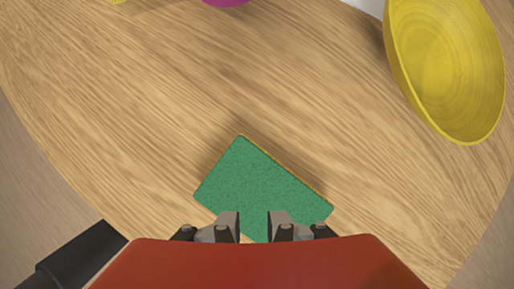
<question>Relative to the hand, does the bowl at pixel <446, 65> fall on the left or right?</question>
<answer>Right.</answer>
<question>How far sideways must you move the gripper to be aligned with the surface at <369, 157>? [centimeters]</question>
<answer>Right by 12.0 cm.</answer>
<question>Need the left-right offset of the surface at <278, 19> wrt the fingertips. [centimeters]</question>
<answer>Right by 2.5 cm.</answer>
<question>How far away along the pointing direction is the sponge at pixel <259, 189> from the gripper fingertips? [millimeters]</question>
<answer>Approximately 73 mm.</answer>
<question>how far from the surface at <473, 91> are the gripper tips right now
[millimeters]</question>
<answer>Approximately 293 mm.</answer>
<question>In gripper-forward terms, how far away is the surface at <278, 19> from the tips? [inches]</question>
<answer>Approximately 3.9 in.</answer>
